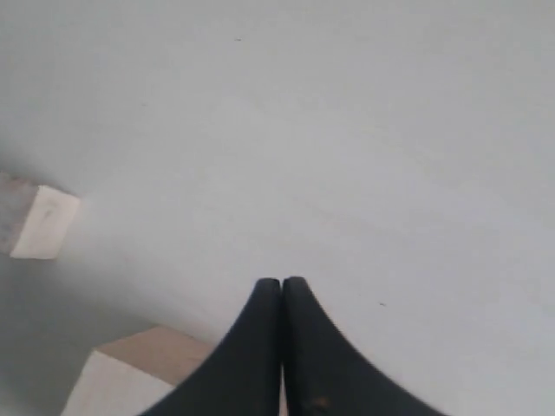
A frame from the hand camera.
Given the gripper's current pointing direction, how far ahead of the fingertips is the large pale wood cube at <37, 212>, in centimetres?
11.1 cm
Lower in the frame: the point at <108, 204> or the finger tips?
the finger tips
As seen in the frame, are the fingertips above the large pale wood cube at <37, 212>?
no
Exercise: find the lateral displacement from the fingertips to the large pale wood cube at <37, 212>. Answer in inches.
5.0 in to the left
